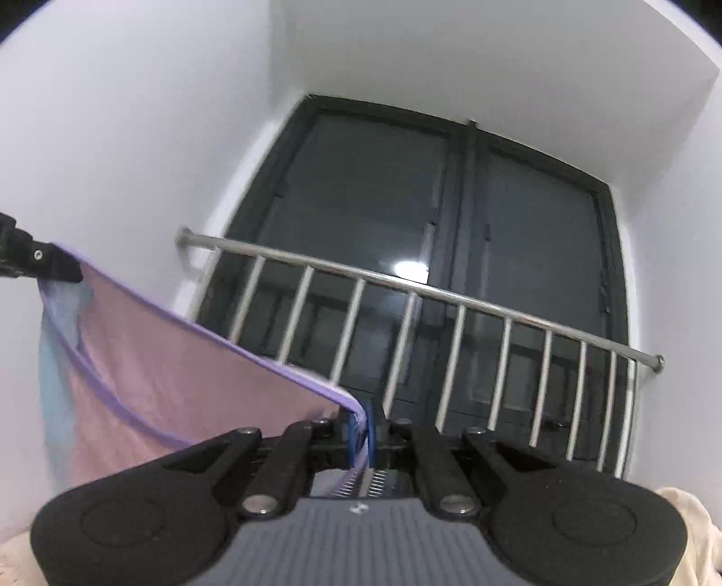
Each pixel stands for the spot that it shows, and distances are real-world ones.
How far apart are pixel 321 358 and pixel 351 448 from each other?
0.759m

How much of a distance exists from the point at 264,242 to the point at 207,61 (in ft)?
1.930

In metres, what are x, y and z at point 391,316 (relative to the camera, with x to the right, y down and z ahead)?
(0.072, -0.021, 0.879)

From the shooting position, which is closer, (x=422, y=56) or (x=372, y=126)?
(x=422, y=56)

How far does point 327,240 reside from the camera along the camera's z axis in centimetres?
100.1

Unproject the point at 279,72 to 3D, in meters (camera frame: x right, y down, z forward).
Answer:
(-0.312, -0.936, 0.954)

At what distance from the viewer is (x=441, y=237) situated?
1.012m

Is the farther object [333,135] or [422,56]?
[333,135]

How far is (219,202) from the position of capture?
3.113 feet

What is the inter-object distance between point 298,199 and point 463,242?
55.4 centimetres

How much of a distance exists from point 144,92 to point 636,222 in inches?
65.40

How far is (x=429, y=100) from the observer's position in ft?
3.546

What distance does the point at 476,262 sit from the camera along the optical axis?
0.997 meters

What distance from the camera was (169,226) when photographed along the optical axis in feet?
2.445

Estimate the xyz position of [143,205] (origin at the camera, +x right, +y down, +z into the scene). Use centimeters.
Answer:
(-51.0, -27.8, 62.1)

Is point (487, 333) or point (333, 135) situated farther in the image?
point (333, 135)

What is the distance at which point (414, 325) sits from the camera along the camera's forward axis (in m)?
0.871

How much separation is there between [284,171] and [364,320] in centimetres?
61.2

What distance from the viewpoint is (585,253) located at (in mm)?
1040

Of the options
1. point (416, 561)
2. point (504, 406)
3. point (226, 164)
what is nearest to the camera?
point (416, 561)

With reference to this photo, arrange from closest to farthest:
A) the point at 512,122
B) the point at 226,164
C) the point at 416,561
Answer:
the point at 416,561 < the point at 226,164 < the point at 512,122

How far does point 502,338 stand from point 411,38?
40.50 inches

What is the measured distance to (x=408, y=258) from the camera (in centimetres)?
99.5
